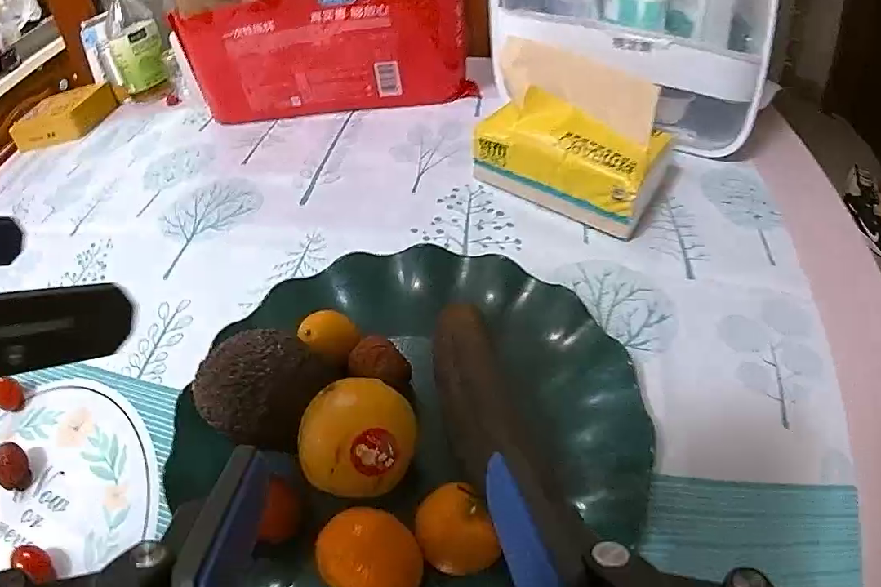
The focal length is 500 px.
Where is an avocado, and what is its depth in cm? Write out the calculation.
Pixel: (254, 385)
Endpoints: (230, 438), (290, 334)
Size in the image = sqrt((290 - 230)^2 + (438 - 334)^2) = 120 px
Actual size ≈ 5.7 cm
Depth = focal length * actual size / size in the image = 500 * 5.7 / 120 = 23.8 cm
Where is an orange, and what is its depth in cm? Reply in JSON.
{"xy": [367, 555], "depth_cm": 17.4}
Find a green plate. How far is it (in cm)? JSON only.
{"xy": [571, 378], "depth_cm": 24.2}
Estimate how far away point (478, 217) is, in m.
0.350
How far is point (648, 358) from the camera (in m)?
0.257
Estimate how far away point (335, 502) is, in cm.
22.8
